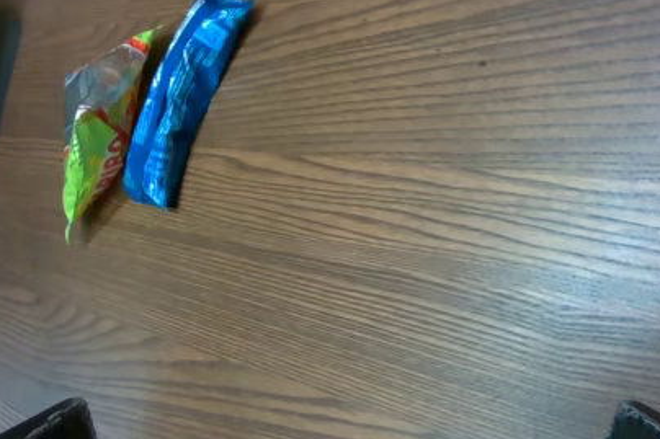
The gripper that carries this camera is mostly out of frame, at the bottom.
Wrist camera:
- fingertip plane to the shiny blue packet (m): 0.37
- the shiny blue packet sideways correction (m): 0.13 left
